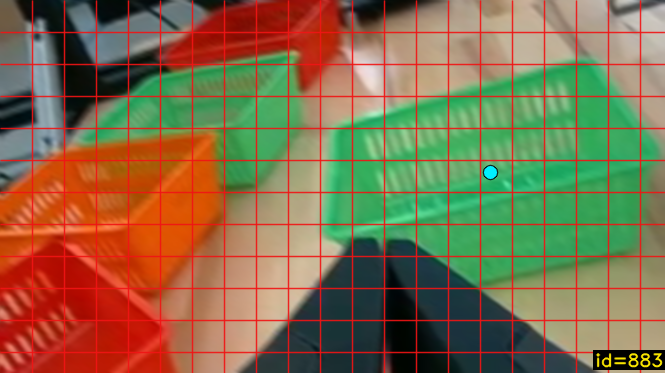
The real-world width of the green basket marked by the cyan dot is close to 149 mm.
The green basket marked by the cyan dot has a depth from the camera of 408 mm.
